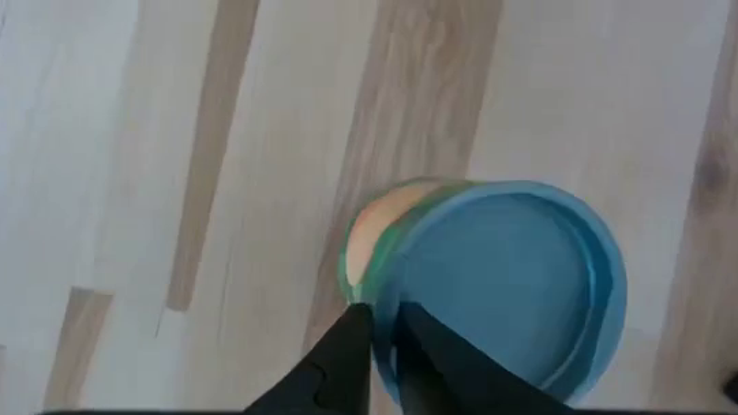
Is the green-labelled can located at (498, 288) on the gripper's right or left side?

right

